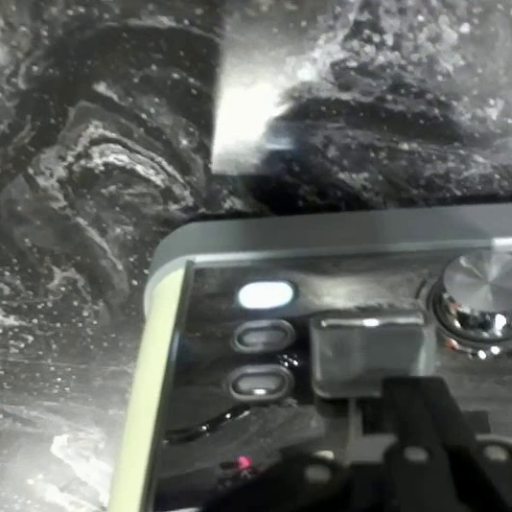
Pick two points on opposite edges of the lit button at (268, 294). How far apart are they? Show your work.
Actual span ≈ 1.8 cm
Opposite edges: (236, 297), (294, 293)
Span in pixels = sqrt((294 - 236)^2 + (297 - 293)^2) = 58 px
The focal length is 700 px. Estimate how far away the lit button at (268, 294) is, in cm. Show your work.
Depth = focal length * actual span / span in pixels = 700 * 1.8 / 58 = 21.7 cm
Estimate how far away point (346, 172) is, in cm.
23.2
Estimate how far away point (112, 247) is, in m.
0.258
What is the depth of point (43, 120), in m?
0.221
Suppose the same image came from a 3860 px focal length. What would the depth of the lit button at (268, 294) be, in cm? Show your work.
Depth = focal length * actual span / span in pixels = 3860 * 1.8 / 58 = 119.8 cm
